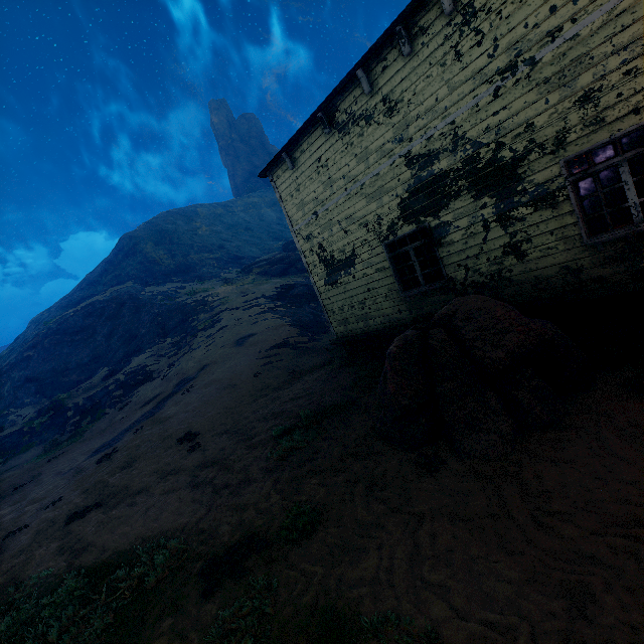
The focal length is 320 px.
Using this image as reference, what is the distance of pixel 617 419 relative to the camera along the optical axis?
4.01 m

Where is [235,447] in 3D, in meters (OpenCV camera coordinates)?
(-2.18, 3.17, 8.15)

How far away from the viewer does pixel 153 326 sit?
1084 inches

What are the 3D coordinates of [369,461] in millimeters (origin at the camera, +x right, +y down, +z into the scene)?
(779, 2271, 5246)

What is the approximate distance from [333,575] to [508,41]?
8257 millimetres

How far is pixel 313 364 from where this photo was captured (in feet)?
44.6

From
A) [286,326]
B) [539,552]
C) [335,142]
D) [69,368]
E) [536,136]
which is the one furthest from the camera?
[69,368]

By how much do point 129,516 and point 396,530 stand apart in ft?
19.7

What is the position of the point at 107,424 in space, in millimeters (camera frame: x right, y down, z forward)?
(-11738, 5581, 17594)

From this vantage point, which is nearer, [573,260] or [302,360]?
[573,260]

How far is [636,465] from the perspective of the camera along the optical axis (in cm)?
334

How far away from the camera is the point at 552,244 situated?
598 cm

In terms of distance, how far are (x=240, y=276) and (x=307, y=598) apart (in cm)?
3551

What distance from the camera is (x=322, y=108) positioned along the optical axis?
814cm

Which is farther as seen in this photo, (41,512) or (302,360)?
(302,360)

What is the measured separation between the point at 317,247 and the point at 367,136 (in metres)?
3.55

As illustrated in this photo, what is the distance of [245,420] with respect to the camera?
1002 centimetres

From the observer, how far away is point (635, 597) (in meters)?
2.34

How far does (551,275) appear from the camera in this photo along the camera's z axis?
6148 millimetres

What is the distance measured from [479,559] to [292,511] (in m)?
2.49

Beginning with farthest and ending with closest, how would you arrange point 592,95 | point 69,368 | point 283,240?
1. point 283,240
2. point 69,368
3. point 592,95

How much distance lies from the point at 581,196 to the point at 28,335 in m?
53.1

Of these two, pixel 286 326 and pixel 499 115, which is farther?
pixel 286 326
